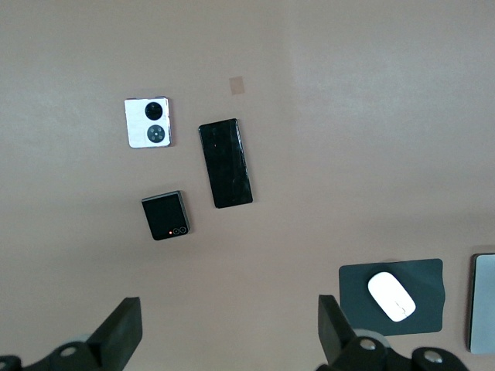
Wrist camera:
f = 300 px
- the long slim black slab relative to gripper (cm): 4 to the left, 8 up, 39 forward
- sideways move to the squarish black flip phone (cm): 15 to the left
